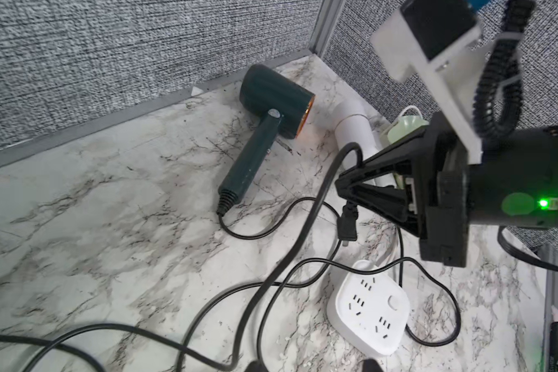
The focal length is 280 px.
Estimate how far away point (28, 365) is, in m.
0.226
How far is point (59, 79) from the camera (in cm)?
32.6
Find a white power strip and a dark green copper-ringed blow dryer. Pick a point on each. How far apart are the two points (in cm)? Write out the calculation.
White power strip: pixel (370, 302), depth ≈ 34.9 cm
Dark green copper-ringed blow dryer: pixel (273, 98), depth ≈ 42.8 cm
Difference across the image ≈ 30.2 cm
Depth difference = 42.8 − 34.9 = 7.9 cm
Total distance = √(difference across the image² + depth difference²) = √(30.2² + 7.9²) = 31.2 cm
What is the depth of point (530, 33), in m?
0.491
